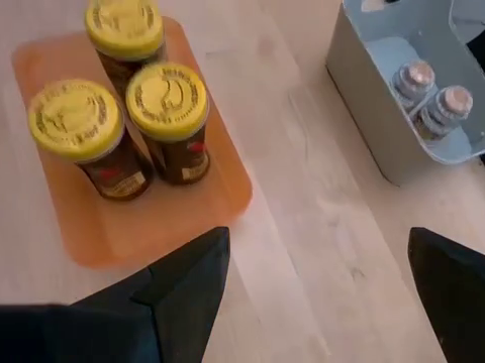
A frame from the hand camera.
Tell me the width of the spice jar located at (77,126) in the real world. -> The width of the spice jar located at (77,126) is 4.0 centimeters.
